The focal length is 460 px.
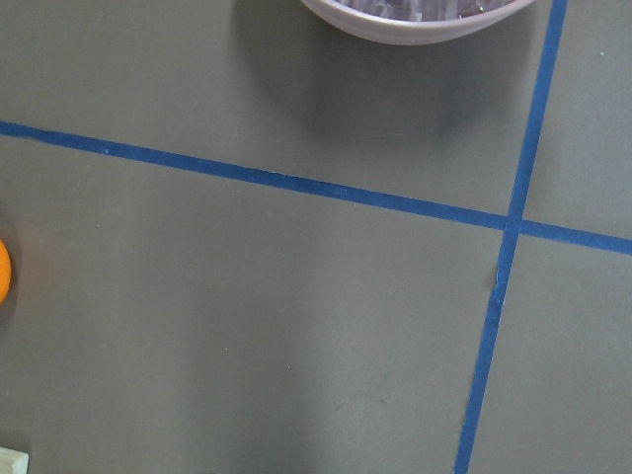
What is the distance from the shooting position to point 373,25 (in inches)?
8.91

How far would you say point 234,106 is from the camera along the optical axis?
32.0 cm

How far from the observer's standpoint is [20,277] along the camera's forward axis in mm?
330

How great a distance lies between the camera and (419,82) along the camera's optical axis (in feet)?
1.03

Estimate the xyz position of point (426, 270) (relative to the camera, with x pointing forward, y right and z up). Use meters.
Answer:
(0.319, 0.076, -0.024)

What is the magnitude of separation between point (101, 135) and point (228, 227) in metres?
0.11

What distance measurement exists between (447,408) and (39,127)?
35.2 centimetres

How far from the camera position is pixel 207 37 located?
1.046ft

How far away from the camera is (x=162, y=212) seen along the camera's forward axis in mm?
324

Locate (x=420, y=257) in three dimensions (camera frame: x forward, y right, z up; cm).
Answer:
(31.9, 7.2, -1.5)

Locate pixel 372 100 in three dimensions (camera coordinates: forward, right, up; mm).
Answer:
(316, 38, 94)

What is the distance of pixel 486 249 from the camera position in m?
0.32

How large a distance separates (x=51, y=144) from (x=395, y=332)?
0.28 meters

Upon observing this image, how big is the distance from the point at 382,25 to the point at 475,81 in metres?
0.12

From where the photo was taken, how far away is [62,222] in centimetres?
32.7

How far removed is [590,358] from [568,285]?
5.4cm

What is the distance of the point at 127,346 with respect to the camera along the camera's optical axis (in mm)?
328

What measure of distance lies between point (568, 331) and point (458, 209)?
0.374ft
